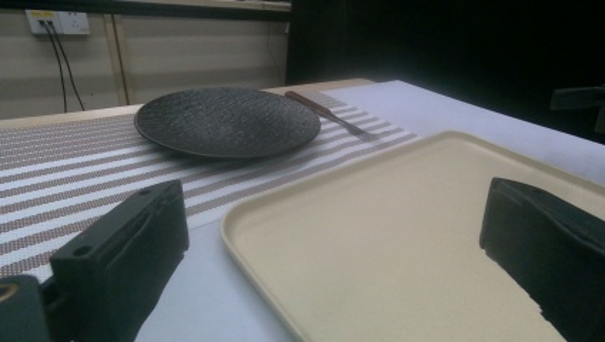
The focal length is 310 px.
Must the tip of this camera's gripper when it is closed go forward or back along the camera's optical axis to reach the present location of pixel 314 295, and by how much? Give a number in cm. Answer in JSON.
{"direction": "forward", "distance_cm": 7.6}

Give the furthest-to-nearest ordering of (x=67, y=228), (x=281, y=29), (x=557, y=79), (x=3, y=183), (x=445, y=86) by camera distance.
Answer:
(x=281, y=29), (x=445, y=86), (x=557, y=79), (x=3, y=183), (x=67, y=228)

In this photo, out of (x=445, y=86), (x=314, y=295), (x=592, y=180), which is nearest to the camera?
(x=314, y=295)

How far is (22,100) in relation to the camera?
1.084 metres

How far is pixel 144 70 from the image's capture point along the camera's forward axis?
4.460ft

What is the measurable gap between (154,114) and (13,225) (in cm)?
18.0

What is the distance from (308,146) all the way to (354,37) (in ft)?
3.465

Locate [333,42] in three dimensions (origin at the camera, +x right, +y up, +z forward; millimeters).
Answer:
(136, 581, 1387)

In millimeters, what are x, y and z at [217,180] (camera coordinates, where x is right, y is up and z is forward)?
(-79, -8, 286)

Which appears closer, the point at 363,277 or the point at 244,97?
the point at 363,277

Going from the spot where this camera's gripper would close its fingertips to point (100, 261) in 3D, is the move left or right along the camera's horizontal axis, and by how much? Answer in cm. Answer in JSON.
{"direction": "left", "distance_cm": 4.6}

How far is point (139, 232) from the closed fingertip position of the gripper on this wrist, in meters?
0.065

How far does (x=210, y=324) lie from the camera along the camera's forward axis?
169 mm

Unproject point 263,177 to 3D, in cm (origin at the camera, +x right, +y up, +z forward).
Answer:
(-3.8, -0.6, 30.0)

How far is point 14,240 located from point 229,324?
0.155 m

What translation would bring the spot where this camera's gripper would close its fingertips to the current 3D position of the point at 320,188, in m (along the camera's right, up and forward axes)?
(0.007, -0.009, 0.175)

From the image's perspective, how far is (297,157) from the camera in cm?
34.1

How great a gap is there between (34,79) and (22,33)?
147mm

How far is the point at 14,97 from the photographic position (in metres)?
1.069

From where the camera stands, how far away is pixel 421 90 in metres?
0.662

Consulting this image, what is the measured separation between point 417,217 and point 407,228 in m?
0.022

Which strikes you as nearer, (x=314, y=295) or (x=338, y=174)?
(x=314, y=295)

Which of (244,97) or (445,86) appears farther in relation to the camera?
(445,86)

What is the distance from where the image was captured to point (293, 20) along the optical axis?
1.582 m

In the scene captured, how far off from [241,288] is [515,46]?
824mm

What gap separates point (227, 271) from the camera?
200 millimetres

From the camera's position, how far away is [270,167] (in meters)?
0.317
